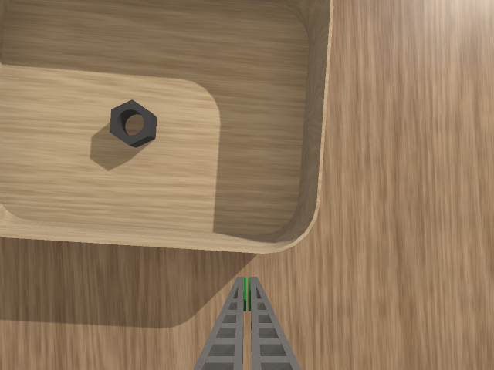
From the hand's current position, the nut near <124, 116> is to the left.
The separation between the fingertips and the bin near <205, 103> measures 170 mm.
To be aimed dead at the nut near <124, 116>, I should move in my camera view up.
Seen from the camera, the spot at <157, 189> lies at a depth of 254 mm.
Lining my fingers up with the spot at <197, 97> takes a sideways move of 43 mm left.
From the current fingertip position, the spot at <13, 122> is reached by moving 198 mm left, 67 mm up and 135 mm forward.
